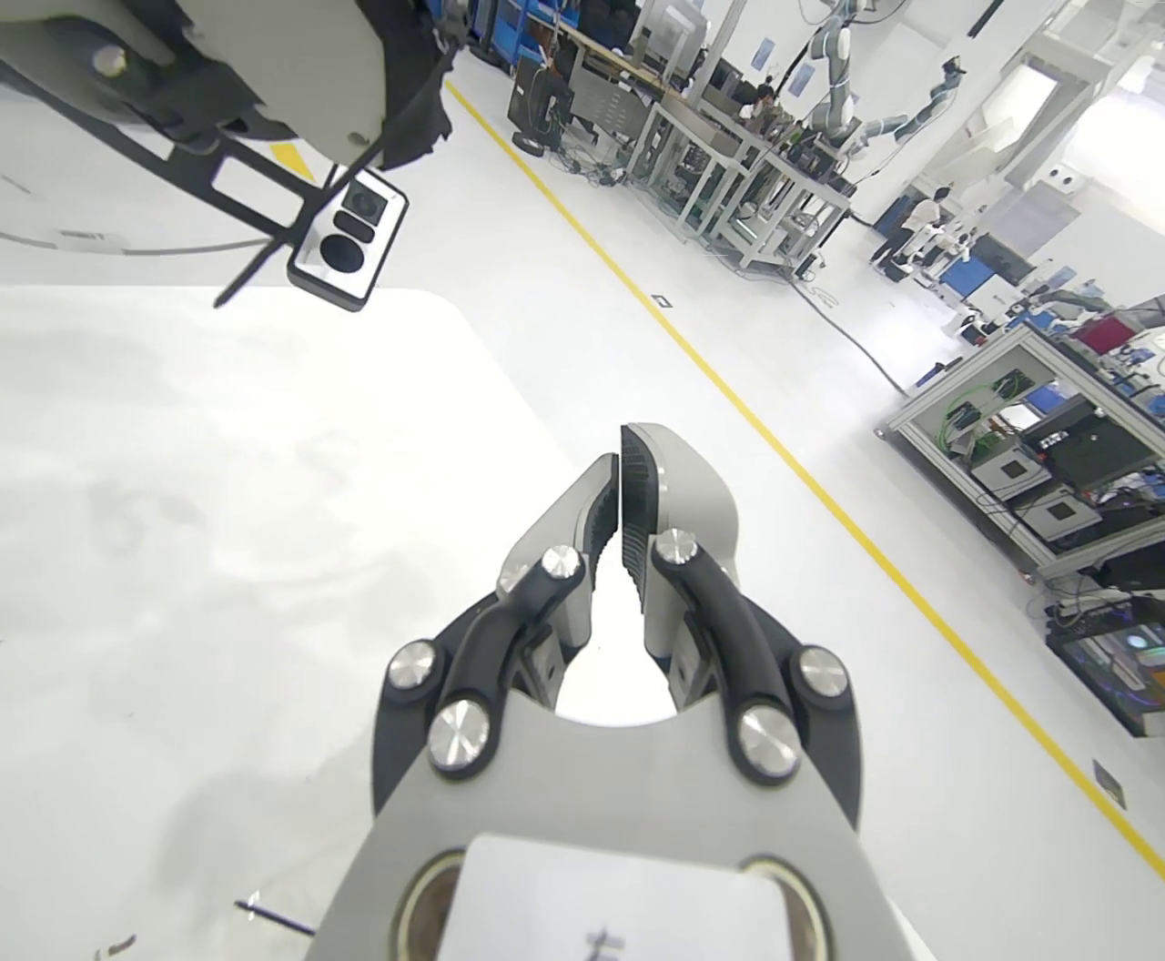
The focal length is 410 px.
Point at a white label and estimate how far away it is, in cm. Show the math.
Pixel: (528, 899)
Edge pixels: (454, 898), (783, 898)
Size in the image = 783 − 454 = 329 px
True size ≈ 3.6 cm
Depth = focal length × true size ÷ size in the image = 410 × 3.6 ÷ 329 = 4.5 cm
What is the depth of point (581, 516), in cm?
9.9
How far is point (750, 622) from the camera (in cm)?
7.1
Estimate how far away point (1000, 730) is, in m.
1.53
